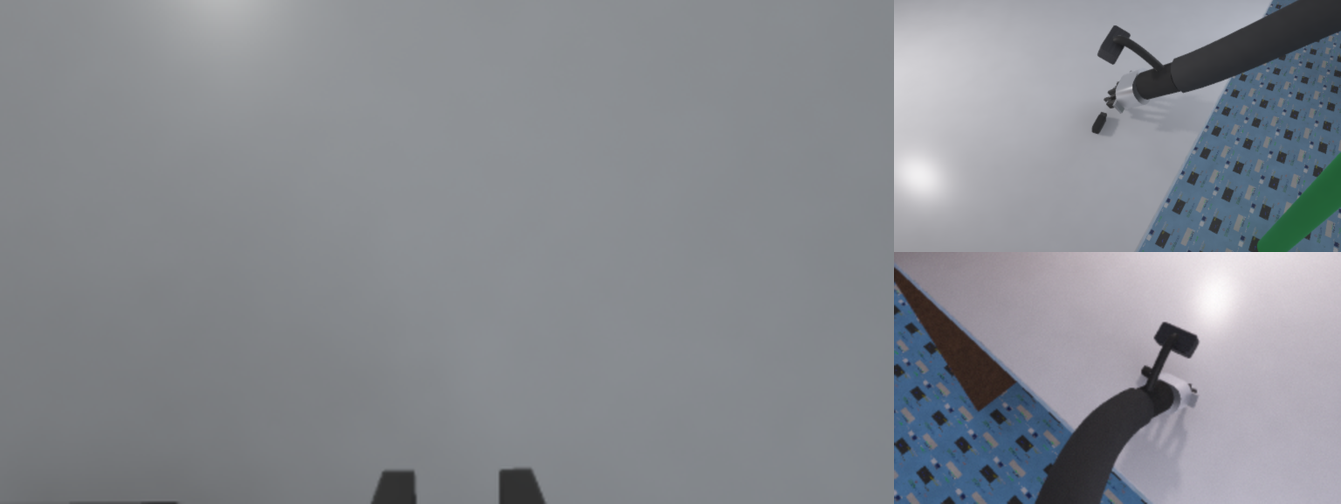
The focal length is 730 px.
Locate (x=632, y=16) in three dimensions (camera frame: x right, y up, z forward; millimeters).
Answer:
(50, 63, 200)

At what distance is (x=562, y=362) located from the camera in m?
0.15

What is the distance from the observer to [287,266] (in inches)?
6.21

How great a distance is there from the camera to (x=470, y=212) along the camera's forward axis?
0.17m

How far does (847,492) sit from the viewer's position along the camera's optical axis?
14.7 centimetres

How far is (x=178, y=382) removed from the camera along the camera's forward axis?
144mm

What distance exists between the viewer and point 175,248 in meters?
0.16

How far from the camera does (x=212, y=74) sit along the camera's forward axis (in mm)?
178

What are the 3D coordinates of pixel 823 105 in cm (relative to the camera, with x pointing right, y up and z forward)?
(9.9, 3.8, 19.3)

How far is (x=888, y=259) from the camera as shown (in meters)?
0.17

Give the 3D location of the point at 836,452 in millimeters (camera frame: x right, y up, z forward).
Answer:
(82, -42, 151)

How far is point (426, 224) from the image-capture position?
16.5cm
